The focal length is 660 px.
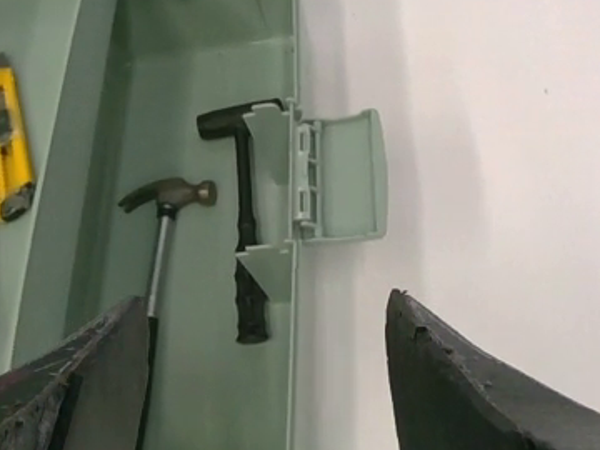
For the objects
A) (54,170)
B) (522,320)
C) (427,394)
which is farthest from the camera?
(522,320)

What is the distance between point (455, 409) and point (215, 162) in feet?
1.553

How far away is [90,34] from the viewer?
0.445m

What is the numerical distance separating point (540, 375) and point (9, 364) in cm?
32.4

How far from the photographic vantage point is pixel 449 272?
1.552 ft

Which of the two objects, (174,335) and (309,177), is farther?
(174,335)

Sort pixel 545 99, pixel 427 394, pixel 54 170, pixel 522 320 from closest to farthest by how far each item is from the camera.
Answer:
1. pixel 427 394
2. pixel 54 170
3. pixel 522 320
4. pixel 545 99

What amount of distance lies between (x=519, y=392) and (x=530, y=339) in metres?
0.373

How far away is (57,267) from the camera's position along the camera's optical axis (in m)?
0.384

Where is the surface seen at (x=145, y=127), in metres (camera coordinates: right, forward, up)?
(-0.139, 0.583, 0.087)

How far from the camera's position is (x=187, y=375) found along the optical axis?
0.480 m

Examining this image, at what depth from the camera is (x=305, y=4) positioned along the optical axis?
0.610 metres

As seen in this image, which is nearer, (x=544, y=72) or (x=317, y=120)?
(x=317, y=120)

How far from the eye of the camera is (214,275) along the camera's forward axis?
1.667ft

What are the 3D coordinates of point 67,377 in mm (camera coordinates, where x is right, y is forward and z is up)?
(-34, 94, -22)

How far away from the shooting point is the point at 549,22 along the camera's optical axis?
540 millimetres

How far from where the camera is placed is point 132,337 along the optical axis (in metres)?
0.127

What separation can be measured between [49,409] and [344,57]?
20.61 inches

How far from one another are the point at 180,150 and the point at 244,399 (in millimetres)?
222

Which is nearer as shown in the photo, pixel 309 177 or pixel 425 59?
pixel 309 177

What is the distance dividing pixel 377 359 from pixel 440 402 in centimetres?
36.5

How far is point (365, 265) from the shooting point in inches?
19.29

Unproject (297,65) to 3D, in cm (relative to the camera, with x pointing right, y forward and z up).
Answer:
(-0.2, 43.9, 10.7)
